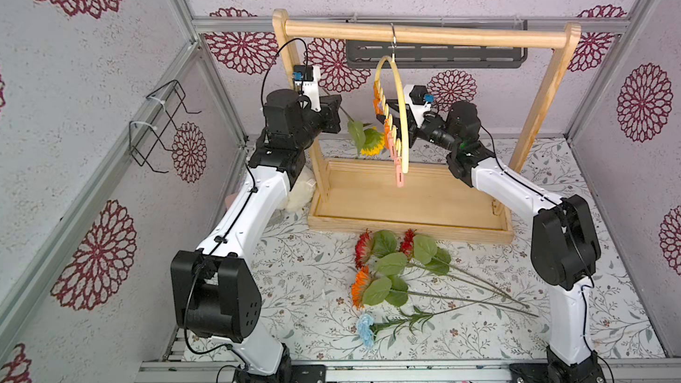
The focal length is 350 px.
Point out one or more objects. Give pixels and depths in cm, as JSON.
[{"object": "aluminium front rail", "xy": [636, 382], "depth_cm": 77.5}, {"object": "orange artificial flower", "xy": [367, 289], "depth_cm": 82.1}, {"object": "blue artificial flower", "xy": [366, 328], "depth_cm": 78.7}]
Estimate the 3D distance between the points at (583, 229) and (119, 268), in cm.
89.5
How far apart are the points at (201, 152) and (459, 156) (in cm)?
77.7
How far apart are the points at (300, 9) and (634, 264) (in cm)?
115.6
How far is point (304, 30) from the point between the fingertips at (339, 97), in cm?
19.5
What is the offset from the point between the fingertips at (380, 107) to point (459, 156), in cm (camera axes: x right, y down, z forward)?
16.5, 11.6, -8.0
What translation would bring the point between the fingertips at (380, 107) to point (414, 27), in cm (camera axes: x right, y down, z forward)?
6.6, -11.2, -17.8
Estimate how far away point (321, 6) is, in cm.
92.9
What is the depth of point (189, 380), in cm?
77.1
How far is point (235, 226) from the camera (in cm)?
49.3
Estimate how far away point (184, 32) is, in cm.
93.6
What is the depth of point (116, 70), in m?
0.710
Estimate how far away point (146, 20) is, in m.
0.790
